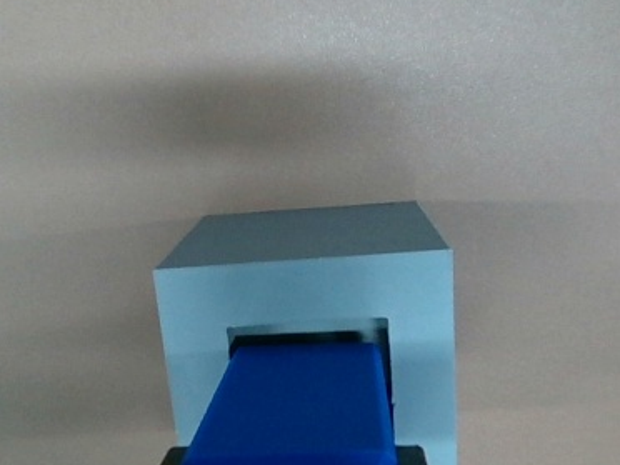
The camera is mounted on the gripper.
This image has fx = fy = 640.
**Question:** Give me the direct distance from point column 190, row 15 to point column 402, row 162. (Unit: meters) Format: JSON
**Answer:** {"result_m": 0.103}

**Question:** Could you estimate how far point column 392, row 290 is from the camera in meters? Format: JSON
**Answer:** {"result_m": 0.194}

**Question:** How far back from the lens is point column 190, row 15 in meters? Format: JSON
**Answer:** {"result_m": 0.257}

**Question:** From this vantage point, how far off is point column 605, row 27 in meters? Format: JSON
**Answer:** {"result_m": 0.254}

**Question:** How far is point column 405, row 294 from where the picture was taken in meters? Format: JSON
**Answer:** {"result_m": 0.195}

